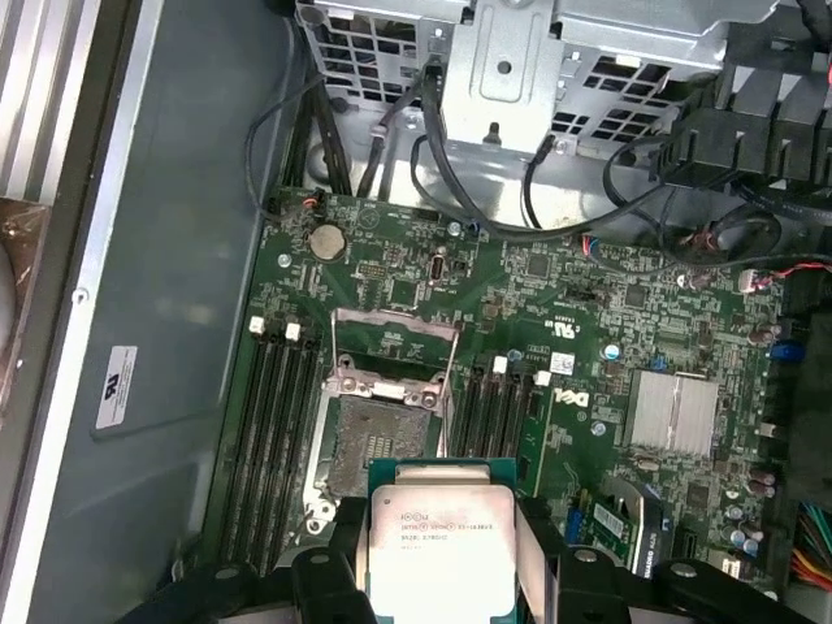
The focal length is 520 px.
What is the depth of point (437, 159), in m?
0.242
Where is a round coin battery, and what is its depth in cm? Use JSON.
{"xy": [326, 239], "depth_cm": 29.6}
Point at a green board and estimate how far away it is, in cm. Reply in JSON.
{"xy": [572, 299], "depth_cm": 29.7}
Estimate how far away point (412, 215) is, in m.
0.302
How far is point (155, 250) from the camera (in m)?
0.190
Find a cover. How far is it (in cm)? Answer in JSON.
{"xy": [391, 382], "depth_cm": 28.5}
